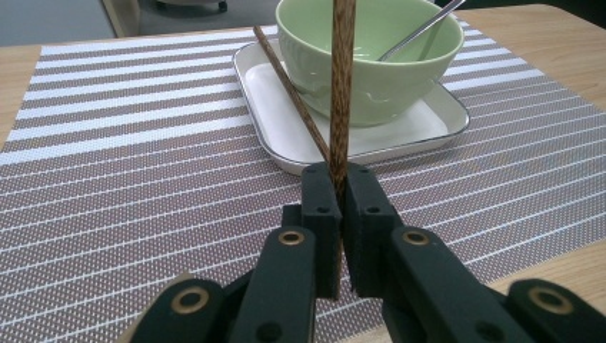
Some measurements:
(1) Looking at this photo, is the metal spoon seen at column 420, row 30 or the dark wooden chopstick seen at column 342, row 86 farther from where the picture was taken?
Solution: The metal spoon.
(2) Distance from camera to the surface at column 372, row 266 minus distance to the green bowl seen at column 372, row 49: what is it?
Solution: Approximately -0.174 m.
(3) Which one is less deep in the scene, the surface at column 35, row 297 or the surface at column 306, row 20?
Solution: The surface at column 35, row 297.
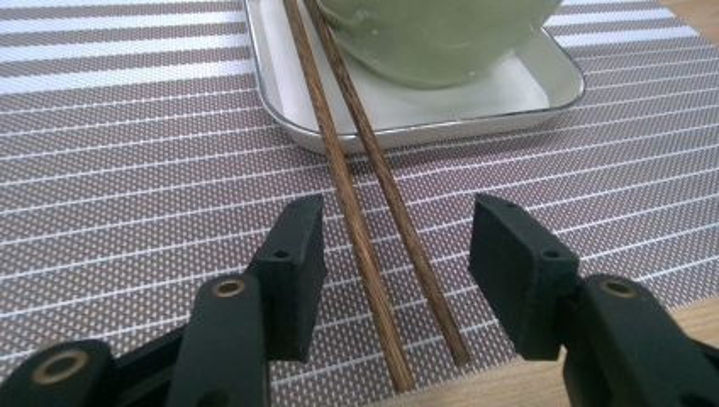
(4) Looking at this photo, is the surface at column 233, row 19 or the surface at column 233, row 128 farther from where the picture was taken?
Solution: The surface at column 233, row 19.
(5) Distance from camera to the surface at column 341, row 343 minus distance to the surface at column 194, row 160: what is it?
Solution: Approximately -0.032 m.
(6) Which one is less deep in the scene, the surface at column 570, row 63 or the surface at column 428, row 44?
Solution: The surface at column 428, row 44.
